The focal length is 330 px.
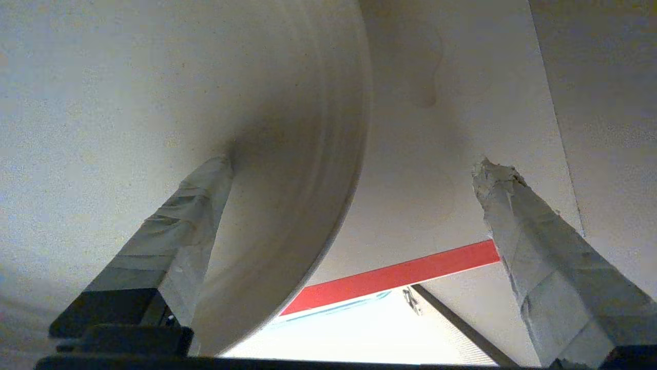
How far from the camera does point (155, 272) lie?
0.245 ft

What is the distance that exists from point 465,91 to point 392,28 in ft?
0.144

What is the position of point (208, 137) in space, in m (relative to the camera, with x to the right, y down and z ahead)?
(-0.052, -0.021, 0.142)

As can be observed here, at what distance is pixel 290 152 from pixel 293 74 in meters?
0.033

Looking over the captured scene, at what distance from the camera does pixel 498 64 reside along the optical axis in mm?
151

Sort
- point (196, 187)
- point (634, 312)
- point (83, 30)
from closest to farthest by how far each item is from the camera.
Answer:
point (634, 312), point (196, 187), point (83, 30)

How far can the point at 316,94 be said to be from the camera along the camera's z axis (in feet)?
0.456

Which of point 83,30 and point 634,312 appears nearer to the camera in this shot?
point 634,312

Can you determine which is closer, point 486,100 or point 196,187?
point 196,187

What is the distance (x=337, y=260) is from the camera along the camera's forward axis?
144 millimetres

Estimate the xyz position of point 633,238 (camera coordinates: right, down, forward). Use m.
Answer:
(0.111, 0.019, 0.120)

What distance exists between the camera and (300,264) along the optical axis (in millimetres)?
124

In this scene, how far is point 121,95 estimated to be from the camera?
0.138 meters

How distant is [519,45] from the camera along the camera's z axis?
150 millimetres

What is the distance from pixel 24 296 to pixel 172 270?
0.316ft

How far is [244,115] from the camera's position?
0.470 feet

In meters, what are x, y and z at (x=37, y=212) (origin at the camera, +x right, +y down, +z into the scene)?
(-0.118, 0.011, 0.133)

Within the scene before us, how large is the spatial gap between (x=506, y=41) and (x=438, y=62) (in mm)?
34

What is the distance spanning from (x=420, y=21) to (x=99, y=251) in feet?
0.563

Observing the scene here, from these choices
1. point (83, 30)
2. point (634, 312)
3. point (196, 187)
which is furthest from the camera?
point (83, 30)

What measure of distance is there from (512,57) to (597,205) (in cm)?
7.3

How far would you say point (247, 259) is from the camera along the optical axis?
13.8 centimetres
